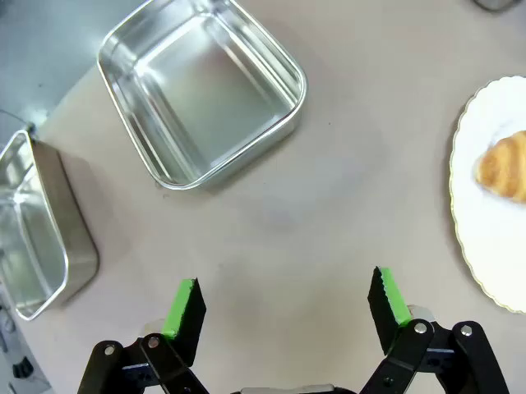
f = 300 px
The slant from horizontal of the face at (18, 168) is 80°.
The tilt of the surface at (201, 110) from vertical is 88°.
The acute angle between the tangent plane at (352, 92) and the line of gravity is 90°.
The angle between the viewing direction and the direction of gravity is 11°.
